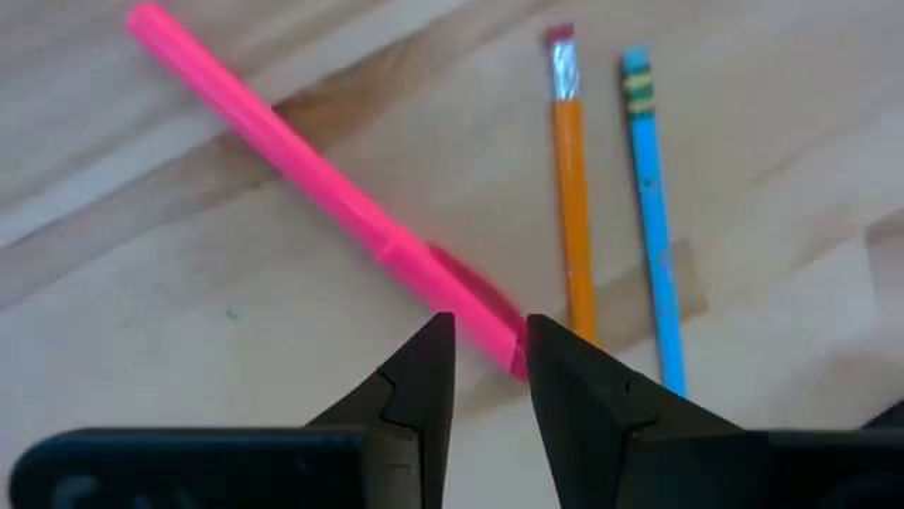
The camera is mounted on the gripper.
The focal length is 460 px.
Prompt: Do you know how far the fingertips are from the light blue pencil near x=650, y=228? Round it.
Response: Approximately 7 cm

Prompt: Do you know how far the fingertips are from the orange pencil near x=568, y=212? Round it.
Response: Approximately 5 cm

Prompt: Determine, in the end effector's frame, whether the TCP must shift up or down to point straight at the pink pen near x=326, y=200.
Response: Up

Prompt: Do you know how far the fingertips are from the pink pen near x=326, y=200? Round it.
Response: Approximately 5 cm

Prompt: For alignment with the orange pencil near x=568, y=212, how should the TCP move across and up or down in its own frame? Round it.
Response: 2 cm right, 2 cm up

